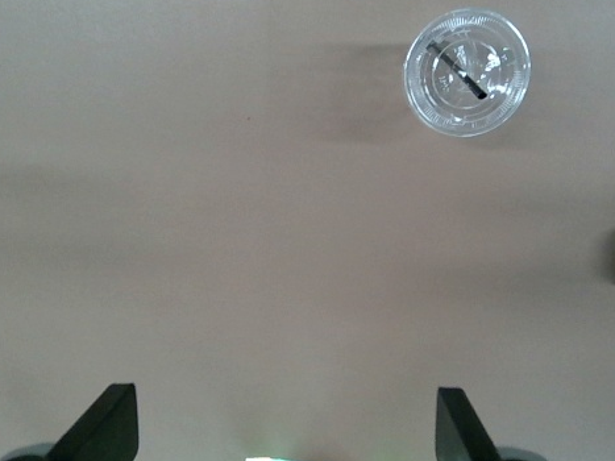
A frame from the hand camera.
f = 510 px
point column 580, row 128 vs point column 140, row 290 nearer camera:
point column 580, row 128
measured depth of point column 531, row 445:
26.2 inches
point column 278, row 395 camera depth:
26.7 inches
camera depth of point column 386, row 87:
21.1 inches
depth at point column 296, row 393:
26.6 inches
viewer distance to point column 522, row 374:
24.9 inches
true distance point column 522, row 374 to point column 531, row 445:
4.4 inches
